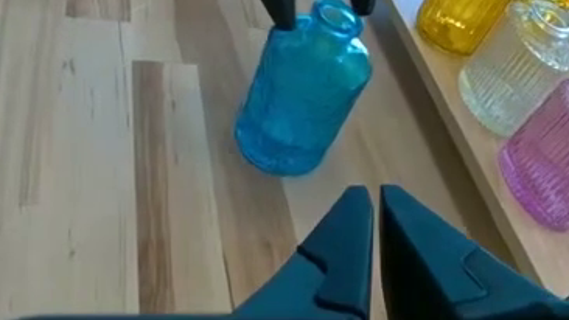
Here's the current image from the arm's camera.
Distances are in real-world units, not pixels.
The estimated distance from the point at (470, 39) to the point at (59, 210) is 30.0 cm.
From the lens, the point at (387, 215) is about 8.7 cm away.
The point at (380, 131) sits 37.8 cm from the camera.
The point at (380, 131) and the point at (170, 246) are 18.0 cm apart.
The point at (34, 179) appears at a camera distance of 28.1 cm.
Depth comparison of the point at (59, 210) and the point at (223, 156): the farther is the point at (223, 156).
